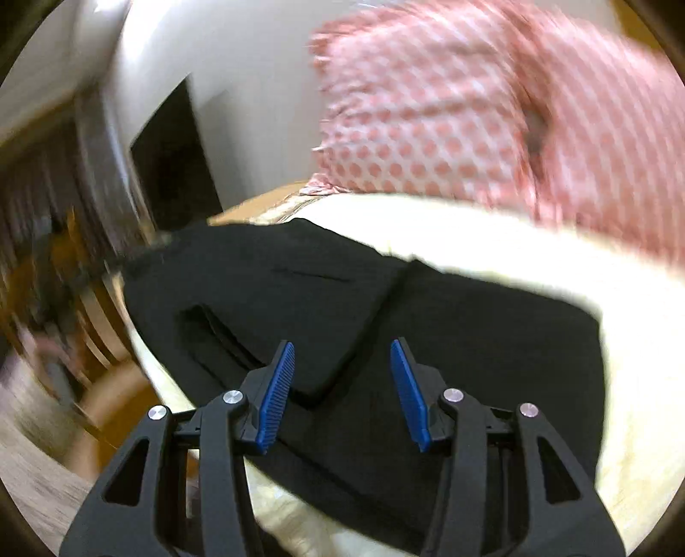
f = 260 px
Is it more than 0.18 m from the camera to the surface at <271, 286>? yes
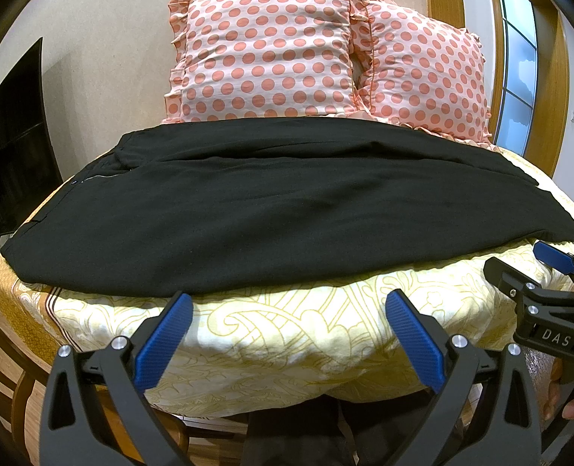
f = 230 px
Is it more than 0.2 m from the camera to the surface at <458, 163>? yes
